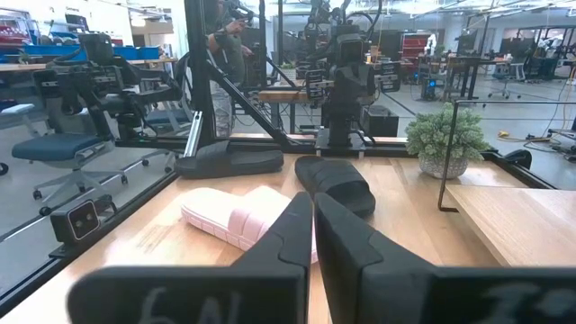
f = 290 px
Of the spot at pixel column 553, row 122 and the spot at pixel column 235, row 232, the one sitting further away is the spot at pixel column 553, row 122.
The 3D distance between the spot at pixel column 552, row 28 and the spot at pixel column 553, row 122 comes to 1.36m.
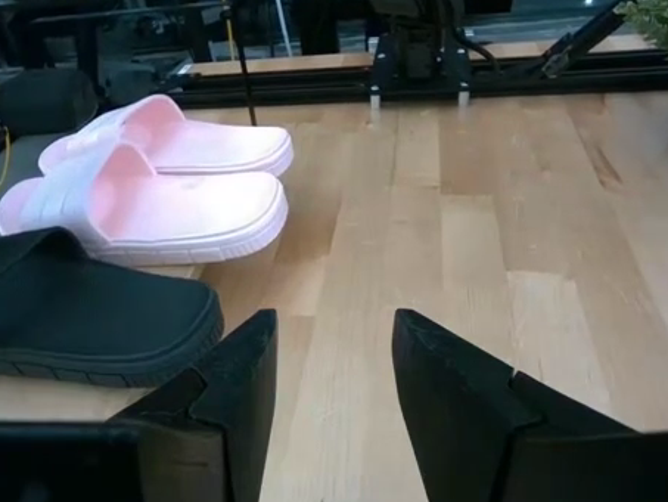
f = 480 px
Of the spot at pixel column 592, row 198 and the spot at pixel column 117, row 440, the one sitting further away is the spot at pixel column 592, row 198.
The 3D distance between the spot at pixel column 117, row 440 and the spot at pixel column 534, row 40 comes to 0.83m.
